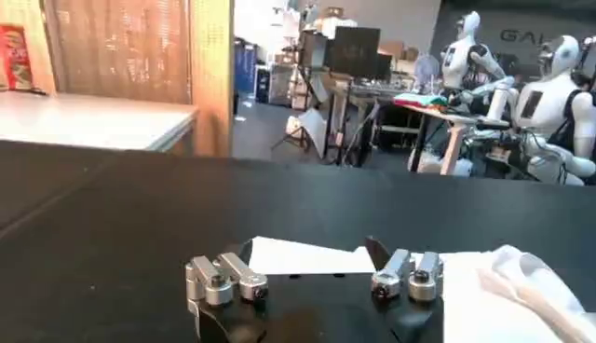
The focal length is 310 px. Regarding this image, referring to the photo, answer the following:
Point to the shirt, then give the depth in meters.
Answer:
(298,258), 0.334 meters

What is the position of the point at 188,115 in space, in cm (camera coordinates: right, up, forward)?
(-34.8, 18.4, 99.7)

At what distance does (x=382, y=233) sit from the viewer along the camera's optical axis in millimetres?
410

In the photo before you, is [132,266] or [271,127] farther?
[271,127]

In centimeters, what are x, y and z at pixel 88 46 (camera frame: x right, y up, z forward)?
(-82.0, 49.7, 120.9)

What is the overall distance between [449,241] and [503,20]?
8.755m

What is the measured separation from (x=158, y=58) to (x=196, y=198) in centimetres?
109.1

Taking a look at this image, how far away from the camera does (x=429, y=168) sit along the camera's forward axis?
9.353 ft

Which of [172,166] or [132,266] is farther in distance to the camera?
[172,166]

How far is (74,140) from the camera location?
0.633 meters

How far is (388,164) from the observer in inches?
139.40

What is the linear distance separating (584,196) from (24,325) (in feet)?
2.956

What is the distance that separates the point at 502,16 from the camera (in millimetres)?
6972

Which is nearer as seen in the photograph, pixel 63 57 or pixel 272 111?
pixel 63 57

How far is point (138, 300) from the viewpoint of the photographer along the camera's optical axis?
10.28 inches

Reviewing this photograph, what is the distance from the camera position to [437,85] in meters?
3.038

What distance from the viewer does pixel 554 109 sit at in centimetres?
176.6

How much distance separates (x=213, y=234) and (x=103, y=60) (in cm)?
122.8
